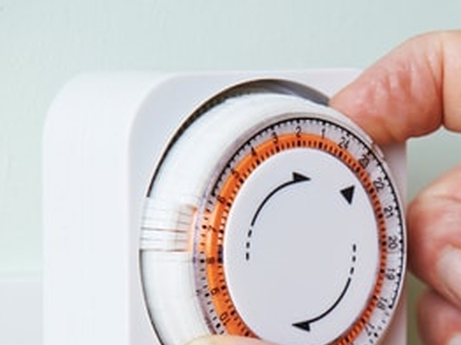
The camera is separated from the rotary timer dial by 38.0 centimetres.
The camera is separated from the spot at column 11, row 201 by 40.6 centimetres.
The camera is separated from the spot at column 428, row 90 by 41.4 centimetres.
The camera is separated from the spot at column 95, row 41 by 41.4 centimetres.
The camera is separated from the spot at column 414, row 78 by 41.2 centimetres.
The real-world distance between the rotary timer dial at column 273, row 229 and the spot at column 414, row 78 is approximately 5.1 centimetres.
